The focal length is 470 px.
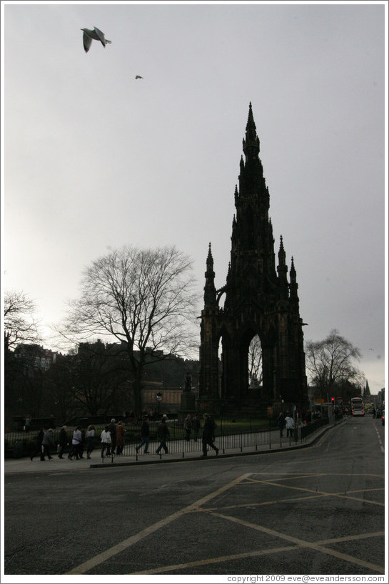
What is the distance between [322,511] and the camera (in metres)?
8.66

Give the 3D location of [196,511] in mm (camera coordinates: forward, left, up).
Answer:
(8938, -41, -4224)

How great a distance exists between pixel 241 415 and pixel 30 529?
136ft

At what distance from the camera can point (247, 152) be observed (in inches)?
2506

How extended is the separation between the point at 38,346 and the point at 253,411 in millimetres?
22869

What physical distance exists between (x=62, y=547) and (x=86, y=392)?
4147 cm

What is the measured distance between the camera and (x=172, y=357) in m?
38.2

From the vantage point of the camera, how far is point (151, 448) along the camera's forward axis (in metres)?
23.1

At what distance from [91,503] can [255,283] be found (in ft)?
149

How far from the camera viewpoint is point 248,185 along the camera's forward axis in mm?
60594

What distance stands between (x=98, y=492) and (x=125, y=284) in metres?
24.7

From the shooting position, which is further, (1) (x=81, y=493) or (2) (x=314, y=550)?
(1) (x=81, y=493)

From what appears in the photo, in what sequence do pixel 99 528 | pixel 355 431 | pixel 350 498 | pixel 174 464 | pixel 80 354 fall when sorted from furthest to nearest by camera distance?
pixel 80 354 → pixel 355 431 → pixel 174 464 → pixel 350 498 → pixel 99 528

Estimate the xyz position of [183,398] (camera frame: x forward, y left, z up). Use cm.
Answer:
(3556, 82, -819)

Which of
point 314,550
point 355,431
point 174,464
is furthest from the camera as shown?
point 355,431

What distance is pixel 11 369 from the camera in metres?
34.8

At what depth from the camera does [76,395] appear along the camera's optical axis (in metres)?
50.6

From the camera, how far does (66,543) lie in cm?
704

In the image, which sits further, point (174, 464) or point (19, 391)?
point (19, 391)

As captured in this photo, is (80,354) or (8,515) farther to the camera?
(80,354)

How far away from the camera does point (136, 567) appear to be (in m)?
5.91

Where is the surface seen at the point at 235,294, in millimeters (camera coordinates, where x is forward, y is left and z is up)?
(54312, -4750, -333)

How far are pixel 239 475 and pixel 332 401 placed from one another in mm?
44951
